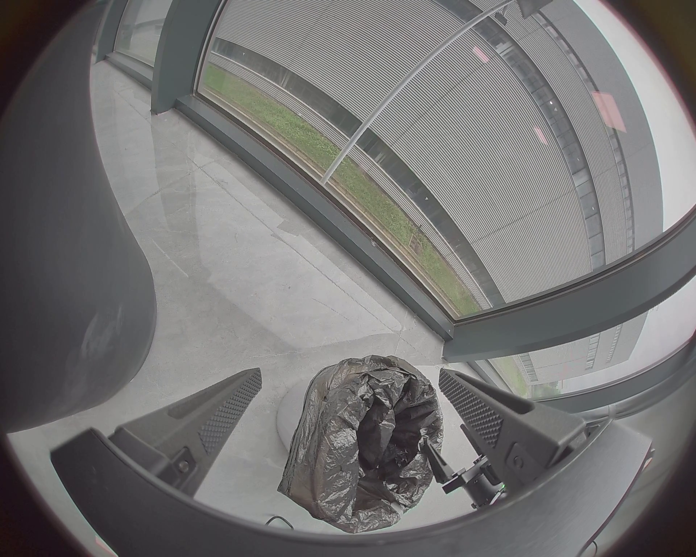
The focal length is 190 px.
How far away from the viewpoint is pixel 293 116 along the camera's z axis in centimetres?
38.9

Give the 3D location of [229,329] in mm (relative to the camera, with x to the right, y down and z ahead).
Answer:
(-233, 98, 325)

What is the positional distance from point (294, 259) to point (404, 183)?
341mm

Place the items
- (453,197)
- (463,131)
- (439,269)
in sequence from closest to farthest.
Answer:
(463,131), (453,197), (439,269)

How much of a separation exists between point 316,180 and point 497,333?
792mm

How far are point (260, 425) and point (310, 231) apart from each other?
480 mm

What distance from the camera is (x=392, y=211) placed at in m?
0.509

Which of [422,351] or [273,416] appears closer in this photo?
[273,416]

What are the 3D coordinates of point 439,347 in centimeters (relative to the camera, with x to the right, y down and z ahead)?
(37.0, 27.4, 68.5)

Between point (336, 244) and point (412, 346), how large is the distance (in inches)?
16.57

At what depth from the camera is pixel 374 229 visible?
573 mm

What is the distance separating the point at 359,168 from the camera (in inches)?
17.70

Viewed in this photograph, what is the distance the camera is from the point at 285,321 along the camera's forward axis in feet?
1.301

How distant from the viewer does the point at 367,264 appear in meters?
0.573

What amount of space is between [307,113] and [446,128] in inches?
13.30

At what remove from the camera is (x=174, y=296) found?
280 millimetres

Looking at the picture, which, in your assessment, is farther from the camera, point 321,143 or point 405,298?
point 405,298

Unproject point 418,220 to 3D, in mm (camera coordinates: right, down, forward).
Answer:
(199, -166, 499)

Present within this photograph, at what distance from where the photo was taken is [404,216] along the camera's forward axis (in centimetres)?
50.5

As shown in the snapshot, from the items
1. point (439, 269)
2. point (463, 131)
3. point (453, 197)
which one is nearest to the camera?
point (463, 131)

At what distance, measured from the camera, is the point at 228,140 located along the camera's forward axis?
40.5 centimetres

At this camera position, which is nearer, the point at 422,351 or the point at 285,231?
the point at 285,231

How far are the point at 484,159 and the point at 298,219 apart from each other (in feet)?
1.608
